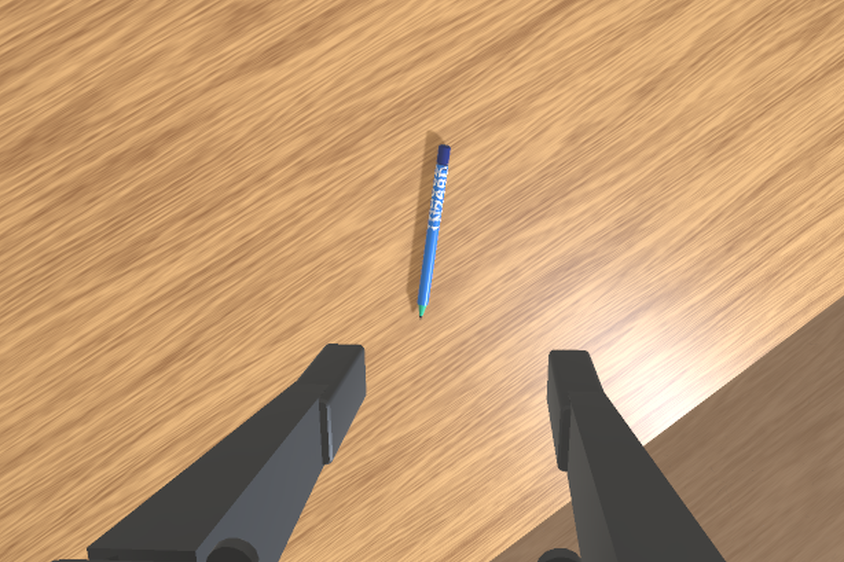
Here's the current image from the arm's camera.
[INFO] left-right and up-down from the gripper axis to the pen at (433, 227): left: 3.0 centimeters, up: 0.2 centimeters
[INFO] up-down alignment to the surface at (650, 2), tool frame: up: 13.3 centimeters
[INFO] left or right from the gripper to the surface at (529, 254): right
